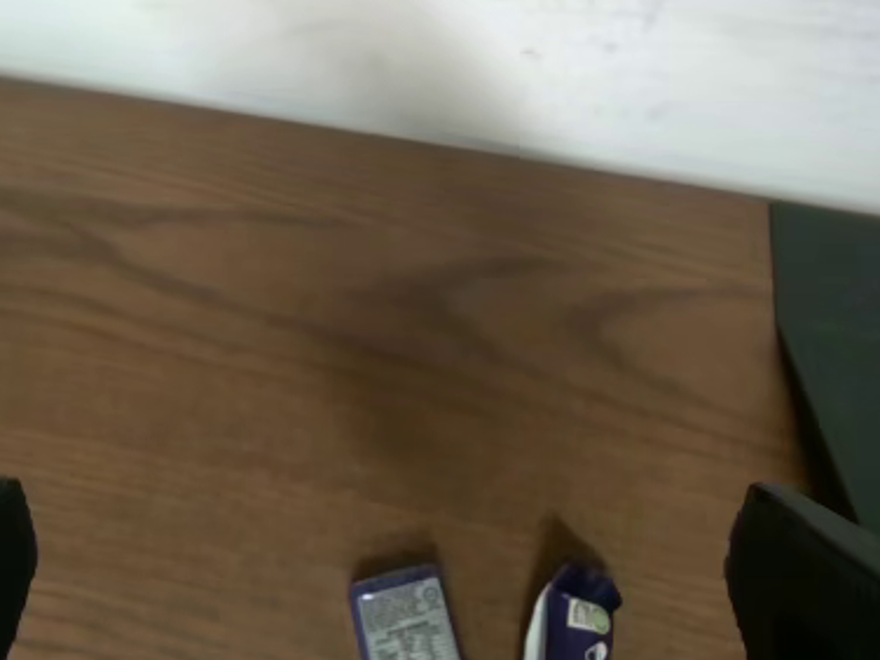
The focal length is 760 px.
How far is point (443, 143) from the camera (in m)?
0.50
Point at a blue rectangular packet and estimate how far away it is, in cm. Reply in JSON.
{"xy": [569, 635], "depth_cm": 30.1}
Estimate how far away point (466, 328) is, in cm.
39.6
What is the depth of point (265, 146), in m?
0.45
